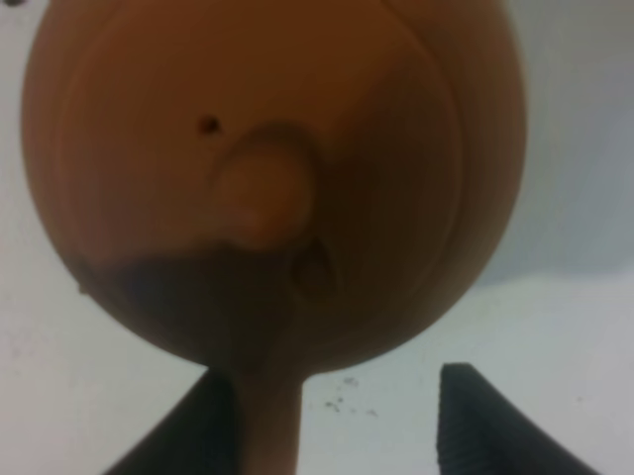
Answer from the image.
[request] Range to point (381, 449)?
(A) 18 centimeters (B) 10 centimeters
[reply] A
[request] Using depth, how far is point (381, 449) from point (552, 296)?
(A) 13 centimeters (B) 4 centimeters (C) 7 centimeters
[reply] C
[request] Tell me the distance from the viewpoint to point (589, 37).
(A) 24 centimeters (B) 15 centimeters (C) 9 centimeters (D) 5 centimeters
[reply] B
